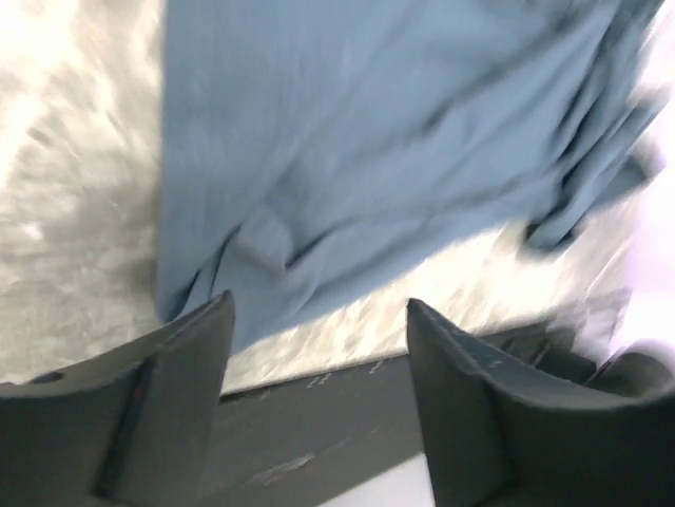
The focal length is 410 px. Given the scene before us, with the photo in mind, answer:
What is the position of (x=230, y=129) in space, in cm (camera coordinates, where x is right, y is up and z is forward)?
(-5.6, 6.8, 22.0)

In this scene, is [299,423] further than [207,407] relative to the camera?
Yes

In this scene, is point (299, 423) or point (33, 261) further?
point (299, 423)

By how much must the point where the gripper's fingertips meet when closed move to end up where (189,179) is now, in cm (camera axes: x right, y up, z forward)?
(-7.0, 5.8, 6.4)

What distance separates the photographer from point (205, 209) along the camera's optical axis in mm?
222

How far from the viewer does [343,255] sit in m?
0.29

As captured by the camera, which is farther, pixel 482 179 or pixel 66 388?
pixel 482 179

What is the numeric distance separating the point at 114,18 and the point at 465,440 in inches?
8.20

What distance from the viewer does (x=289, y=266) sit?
265 millimetres

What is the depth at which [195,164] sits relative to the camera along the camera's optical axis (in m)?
0.21

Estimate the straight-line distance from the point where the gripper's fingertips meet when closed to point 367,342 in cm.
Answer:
18.9

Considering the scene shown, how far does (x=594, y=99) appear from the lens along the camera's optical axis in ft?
1.41

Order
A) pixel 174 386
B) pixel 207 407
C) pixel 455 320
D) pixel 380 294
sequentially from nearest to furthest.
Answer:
pixel 174 386 → pixel 207 407 → pixel 380 294 → pixel 455 320

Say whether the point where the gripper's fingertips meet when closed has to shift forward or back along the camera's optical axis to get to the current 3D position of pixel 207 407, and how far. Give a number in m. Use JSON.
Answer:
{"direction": "back", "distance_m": 0.029}

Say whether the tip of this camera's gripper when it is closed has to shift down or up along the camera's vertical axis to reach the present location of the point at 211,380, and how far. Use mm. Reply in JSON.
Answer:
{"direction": "down", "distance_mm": 19}

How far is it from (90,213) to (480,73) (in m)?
0.30

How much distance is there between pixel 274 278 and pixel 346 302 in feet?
0.22

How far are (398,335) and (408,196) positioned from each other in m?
0.12

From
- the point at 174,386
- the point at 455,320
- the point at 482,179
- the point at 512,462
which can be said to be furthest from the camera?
the point at 455,320

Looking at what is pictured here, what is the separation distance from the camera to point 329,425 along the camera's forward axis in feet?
1.05

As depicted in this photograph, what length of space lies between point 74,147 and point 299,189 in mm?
119

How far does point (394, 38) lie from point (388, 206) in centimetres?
11.2

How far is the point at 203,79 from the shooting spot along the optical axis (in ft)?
0.67

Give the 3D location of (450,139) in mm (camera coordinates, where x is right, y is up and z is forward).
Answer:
(91, 92, 327)

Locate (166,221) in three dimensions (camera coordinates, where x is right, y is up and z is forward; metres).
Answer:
(-0.087, 0.018, 0.212)

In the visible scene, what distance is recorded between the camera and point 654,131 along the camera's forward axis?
1.901 feet

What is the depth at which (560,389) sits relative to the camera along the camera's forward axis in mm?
71
